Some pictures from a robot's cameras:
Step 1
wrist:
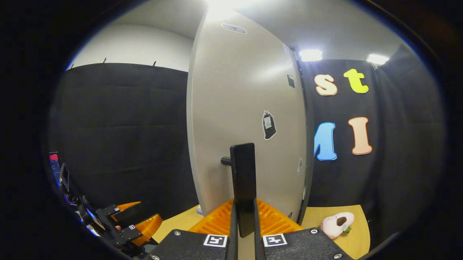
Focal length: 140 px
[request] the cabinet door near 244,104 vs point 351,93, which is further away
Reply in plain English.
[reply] Point 351,93.
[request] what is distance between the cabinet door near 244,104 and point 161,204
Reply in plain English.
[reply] ~117.4 centimeters
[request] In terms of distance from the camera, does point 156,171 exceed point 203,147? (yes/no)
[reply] yes
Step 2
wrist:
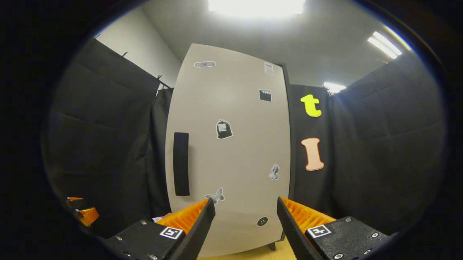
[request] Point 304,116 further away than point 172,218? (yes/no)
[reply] yes
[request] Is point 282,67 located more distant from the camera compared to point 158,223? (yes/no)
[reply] yes
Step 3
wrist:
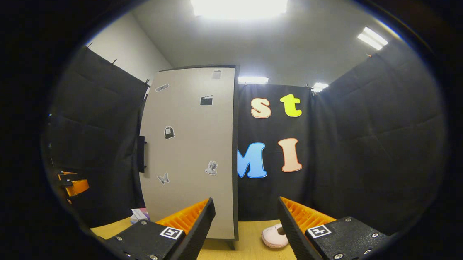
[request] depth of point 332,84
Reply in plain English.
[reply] 84.7 centimeters from the camera.
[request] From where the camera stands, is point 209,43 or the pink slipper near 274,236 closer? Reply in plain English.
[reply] The pink slipper near 274,236 is closer.
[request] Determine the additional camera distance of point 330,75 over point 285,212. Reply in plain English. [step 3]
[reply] 185.1 centimeters.
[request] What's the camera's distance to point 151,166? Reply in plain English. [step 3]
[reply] 39.6 centimeters, roughly.
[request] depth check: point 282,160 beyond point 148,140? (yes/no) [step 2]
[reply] no
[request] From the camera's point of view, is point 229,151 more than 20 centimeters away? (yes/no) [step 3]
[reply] yes
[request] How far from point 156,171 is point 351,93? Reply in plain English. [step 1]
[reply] Around 166.0 centimeters, point to point.
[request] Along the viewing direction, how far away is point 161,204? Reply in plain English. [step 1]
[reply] Around 83.9 centimeters.
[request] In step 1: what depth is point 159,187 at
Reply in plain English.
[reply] Roughly 87.3 centimeters from the viewpoint.
